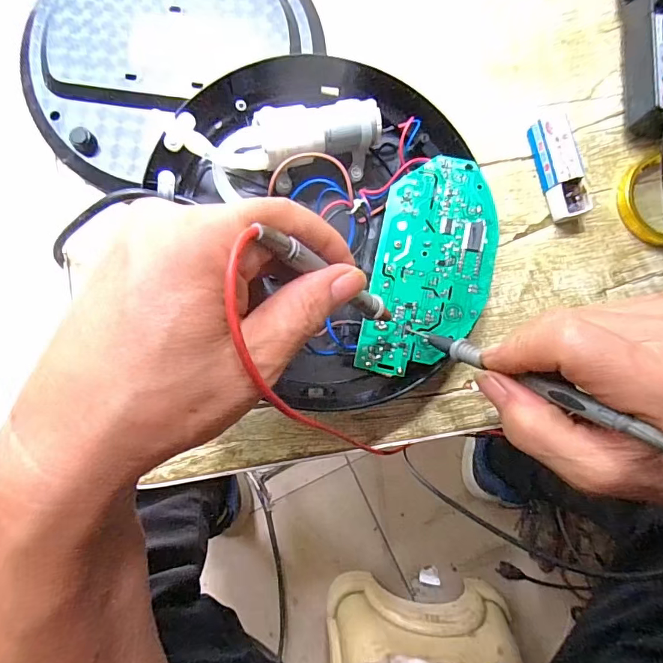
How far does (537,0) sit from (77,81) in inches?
13.72

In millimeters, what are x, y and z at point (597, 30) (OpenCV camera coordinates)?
(208, -234, 356)

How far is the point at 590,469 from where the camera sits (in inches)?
7.86

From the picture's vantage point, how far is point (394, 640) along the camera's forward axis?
0.610m

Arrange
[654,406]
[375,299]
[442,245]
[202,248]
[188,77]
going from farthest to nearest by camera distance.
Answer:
[188,77] → [442,245] → [375,299] → [654,406] → [202,248]

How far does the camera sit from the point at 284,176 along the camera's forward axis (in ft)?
0.967

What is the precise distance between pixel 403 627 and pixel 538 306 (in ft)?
1.732

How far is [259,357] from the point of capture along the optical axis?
161 millimetres

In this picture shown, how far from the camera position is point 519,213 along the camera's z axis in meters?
0.339

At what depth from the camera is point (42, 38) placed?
1.048 ft

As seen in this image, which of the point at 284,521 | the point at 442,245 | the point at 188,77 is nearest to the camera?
the point at 442,245

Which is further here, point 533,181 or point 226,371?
point 533,181

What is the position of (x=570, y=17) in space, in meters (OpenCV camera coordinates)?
(0.187, -0.246, 0.357)

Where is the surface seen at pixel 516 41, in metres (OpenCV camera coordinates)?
(0.141, -0.222, 0.349)

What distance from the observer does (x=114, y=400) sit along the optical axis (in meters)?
0.138

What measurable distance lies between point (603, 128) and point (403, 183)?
179 millimetres

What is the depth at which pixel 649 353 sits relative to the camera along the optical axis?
18.2cm

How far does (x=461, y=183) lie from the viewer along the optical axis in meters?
0.295

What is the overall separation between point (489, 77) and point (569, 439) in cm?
27.9

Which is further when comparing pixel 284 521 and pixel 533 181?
pixel 284 521

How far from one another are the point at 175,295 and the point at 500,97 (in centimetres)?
31.6

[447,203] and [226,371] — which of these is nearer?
[226,371]

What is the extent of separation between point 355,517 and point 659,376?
0.676m
